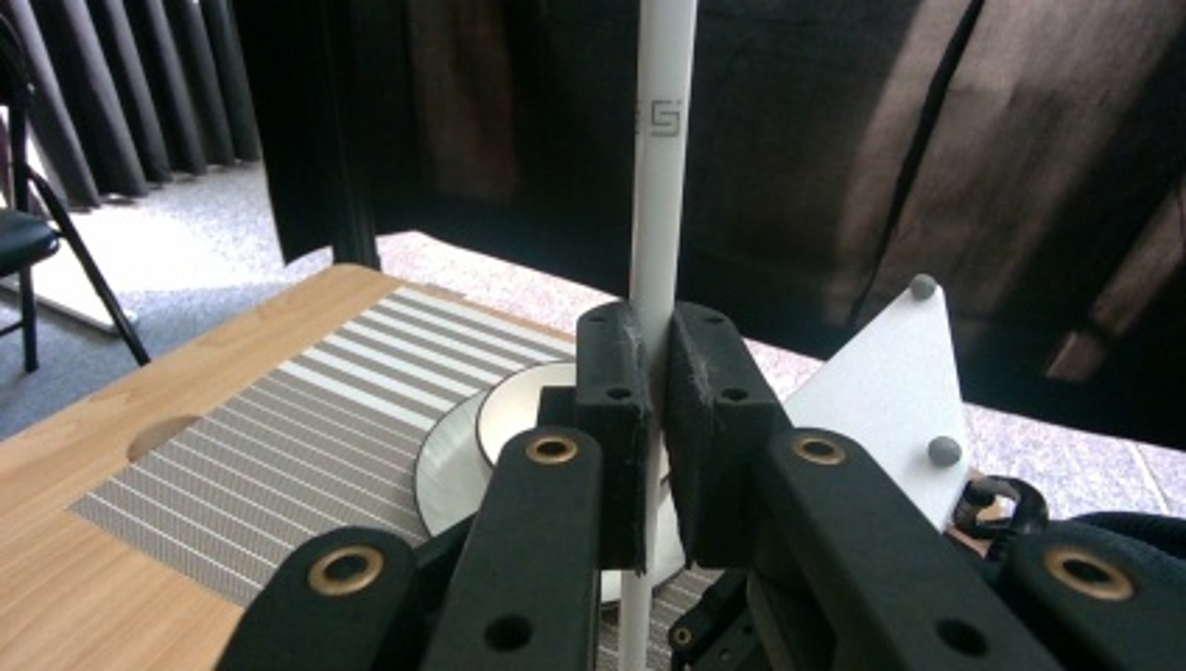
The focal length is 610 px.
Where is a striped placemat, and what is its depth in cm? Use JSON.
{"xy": [289, 468], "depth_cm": 38.1}
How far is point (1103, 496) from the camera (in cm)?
120.7
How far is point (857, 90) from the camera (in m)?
1.05
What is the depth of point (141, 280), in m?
1.58
